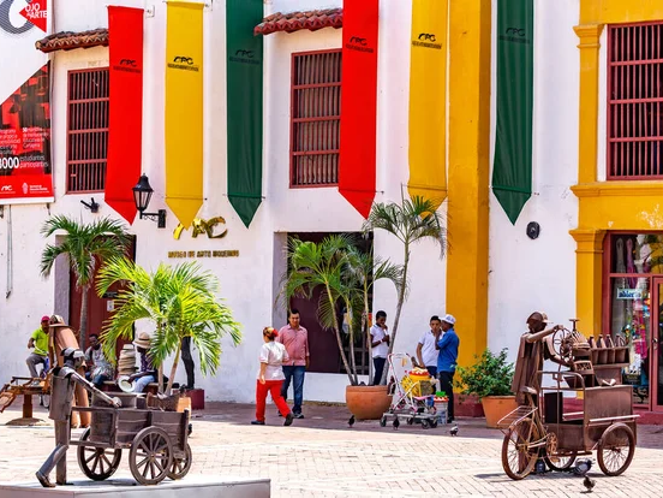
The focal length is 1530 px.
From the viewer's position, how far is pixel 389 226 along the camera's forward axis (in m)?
23.8

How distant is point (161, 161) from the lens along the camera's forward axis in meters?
27.6

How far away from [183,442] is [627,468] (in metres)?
4.96

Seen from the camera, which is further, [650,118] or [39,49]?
[39,49]

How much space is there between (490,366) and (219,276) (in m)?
6.88

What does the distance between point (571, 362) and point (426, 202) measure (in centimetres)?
881

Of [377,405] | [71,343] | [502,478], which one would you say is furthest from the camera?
[377,405]

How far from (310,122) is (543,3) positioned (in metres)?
4.65

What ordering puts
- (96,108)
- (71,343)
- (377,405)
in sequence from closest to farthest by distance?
(71,343), (377,405), (96,108)

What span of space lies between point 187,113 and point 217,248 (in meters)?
2.46

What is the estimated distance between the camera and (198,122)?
86.8 ft

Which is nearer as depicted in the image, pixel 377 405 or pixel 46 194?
pixel 377 405

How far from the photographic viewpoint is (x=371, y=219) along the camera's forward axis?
23.9m

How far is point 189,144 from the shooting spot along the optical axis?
26440 millimetres

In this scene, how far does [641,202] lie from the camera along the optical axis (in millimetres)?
22827

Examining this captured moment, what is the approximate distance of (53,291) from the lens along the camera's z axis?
2901 centimetres

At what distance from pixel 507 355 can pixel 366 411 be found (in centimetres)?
247

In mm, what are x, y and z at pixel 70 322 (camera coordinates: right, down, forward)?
(-4974, 1407, 29255)

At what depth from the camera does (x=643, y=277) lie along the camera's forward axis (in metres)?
22.9

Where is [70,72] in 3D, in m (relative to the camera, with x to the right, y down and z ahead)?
(-4.92, -3.31, 28.94)

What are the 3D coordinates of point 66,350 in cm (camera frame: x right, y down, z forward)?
(-229, 88, 1328)

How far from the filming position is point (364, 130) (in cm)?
2447

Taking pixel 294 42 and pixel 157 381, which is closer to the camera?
pixel 157 381
